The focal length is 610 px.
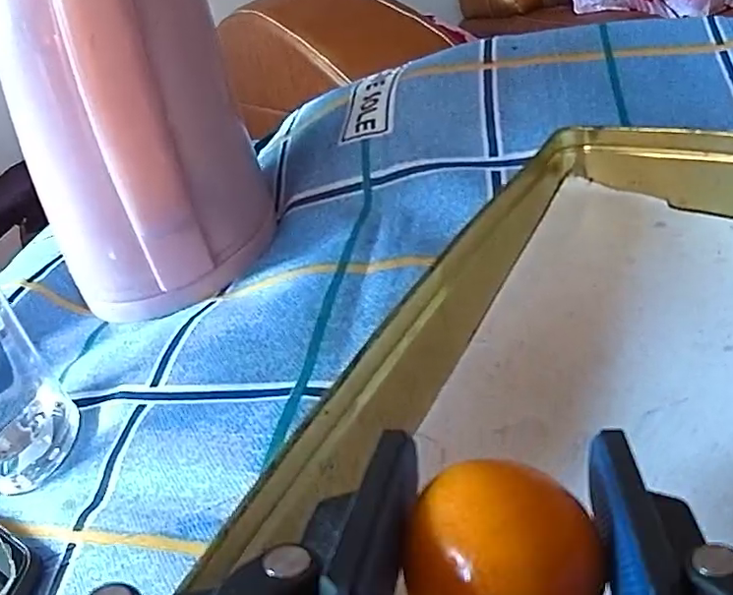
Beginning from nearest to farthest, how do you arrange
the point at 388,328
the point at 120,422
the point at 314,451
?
the point at 314,451 → the point at 388,328 → the point at 120,422

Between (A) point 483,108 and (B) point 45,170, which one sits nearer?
(B) point 45,170

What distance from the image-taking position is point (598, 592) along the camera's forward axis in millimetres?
83

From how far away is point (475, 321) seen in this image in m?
0.220

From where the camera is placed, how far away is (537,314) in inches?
8.75

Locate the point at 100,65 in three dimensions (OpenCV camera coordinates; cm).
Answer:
(-10.9, -8.8, 20.9)

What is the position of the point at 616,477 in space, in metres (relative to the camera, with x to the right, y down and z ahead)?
(0.041, 0.031, 0.092)

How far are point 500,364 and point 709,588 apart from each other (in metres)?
0.146

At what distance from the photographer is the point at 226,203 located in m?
0.326

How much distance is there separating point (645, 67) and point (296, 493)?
321mm

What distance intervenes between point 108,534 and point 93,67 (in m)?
0.174

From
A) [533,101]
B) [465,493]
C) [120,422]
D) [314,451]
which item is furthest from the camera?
[533,101]

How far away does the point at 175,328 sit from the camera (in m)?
0.297

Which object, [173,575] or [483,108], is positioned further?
[483,108]

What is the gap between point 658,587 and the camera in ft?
0.216

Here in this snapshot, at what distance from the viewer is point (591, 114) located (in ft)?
1.041

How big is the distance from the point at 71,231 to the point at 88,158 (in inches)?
2.07

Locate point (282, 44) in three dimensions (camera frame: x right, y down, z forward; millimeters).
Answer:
(-201, -540, 1220)

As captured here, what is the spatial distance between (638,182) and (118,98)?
0.235 m

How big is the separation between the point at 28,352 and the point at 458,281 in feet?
0.654

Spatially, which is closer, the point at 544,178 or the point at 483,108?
the point at 544,178

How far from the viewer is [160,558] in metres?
0.185

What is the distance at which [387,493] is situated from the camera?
3.81 inches
